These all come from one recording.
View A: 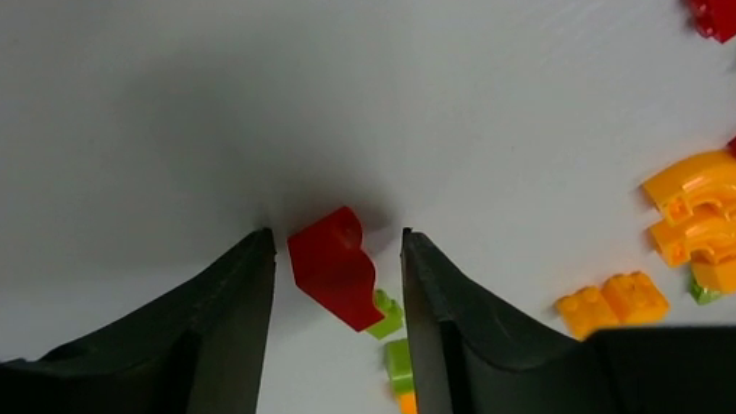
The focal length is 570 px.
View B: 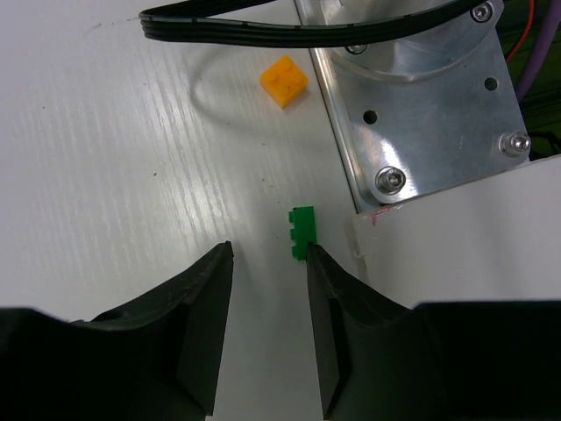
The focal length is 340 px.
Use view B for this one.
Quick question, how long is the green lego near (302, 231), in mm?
23
